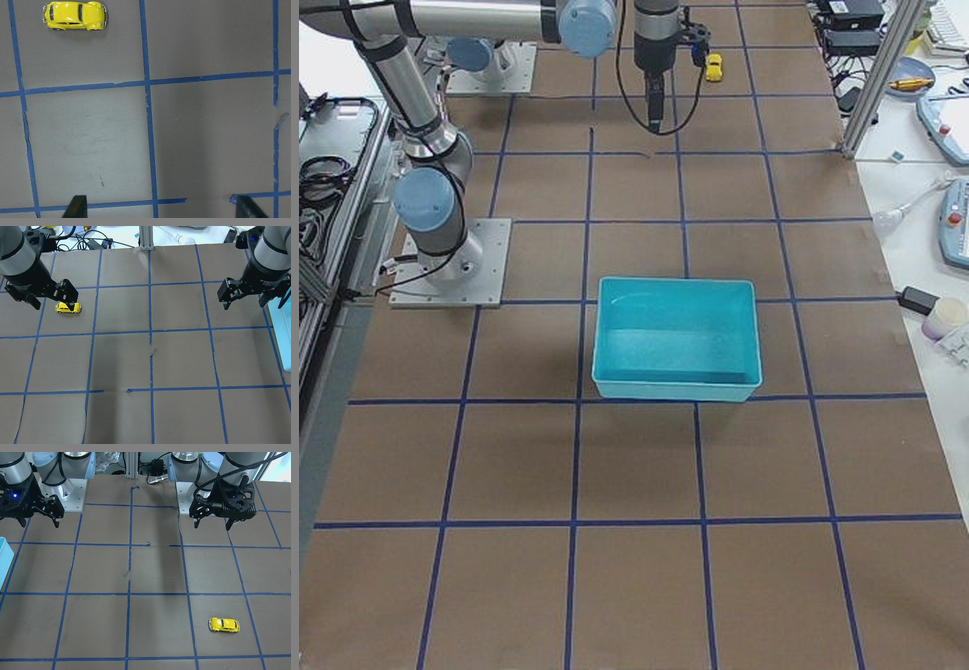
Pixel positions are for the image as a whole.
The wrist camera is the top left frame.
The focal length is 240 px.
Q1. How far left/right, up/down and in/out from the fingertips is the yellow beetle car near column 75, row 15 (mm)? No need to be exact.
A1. left: 126, up: 199, forward: 283

